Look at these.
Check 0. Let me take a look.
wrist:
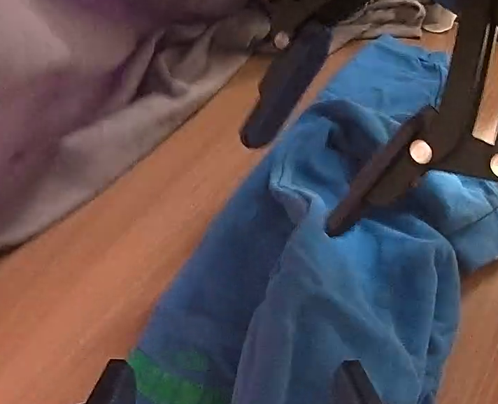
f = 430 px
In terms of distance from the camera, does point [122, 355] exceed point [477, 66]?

Yes.

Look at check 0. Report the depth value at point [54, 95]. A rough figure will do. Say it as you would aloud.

Twenty-six centimetres.

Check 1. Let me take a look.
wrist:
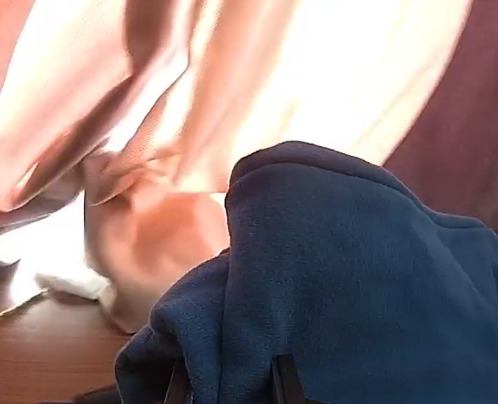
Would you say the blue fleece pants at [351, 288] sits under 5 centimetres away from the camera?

No.

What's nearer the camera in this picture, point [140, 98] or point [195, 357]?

Point [195, 357].

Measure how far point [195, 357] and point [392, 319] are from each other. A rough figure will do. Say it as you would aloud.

Six centimetres.

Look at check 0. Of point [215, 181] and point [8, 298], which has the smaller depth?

Point [8, 298].

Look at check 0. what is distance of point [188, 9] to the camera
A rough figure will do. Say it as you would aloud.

Thirty-six centimetres.

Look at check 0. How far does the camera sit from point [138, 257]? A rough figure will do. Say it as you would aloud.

Twenty-eight centimetres.

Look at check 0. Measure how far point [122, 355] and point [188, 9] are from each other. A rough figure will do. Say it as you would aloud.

Thirty centimetres.

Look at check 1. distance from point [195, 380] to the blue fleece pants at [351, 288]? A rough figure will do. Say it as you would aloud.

Five centimetres.

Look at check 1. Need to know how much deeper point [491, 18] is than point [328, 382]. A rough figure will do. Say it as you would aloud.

Thirty centimetres.

